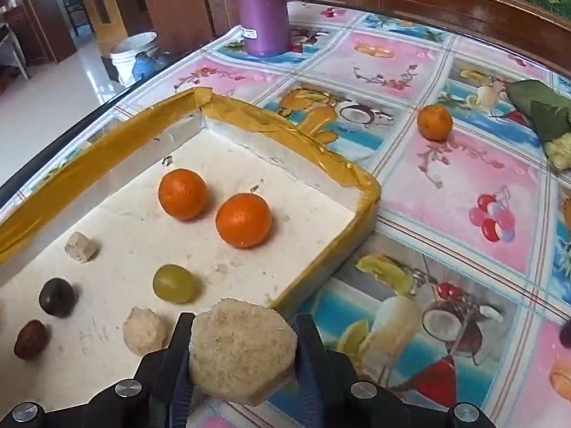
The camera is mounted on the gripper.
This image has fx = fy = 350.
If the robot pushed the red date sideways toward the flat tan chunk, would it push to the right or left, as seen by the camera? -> right
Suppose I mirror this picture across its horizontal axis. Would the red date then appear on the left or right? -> left
